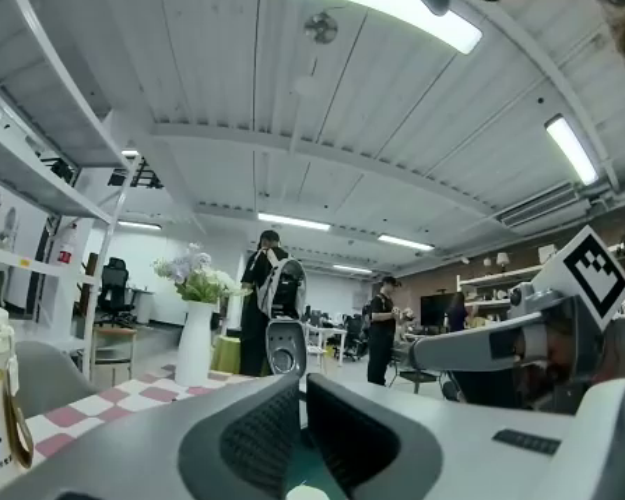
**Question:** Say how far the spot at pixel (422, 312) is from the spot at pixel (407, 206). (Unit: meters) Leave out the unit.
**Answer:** 2.67

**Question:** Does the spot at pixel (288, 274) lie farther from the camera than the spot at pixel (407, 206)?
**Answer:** Nope.

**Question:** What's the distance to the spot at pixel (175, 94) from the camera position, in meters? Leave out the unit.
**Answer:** 1.66

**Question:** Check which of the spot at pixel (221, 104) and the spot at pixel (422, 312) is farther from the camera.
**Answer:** spot at pixel (422, 312)

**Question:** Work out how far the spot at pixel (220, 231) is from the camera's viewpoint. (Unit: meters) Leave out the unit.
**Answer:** 4.36

